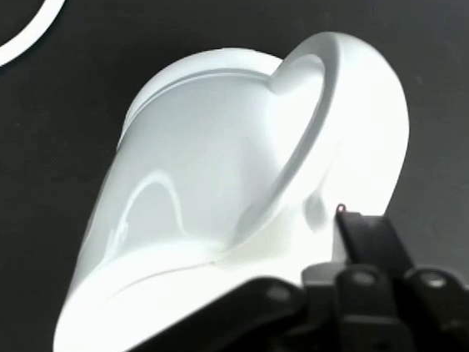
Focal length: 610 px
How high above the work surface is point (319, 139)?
It's 0.162 m up.
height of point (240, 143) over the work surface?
Its height is 0.114 m.
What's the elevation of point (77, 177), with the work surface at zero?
It's 0.000 m up.
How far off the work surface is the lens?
The camera is at 0.335 m.
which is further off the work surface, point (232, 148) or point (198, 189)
It's point (198, 189).
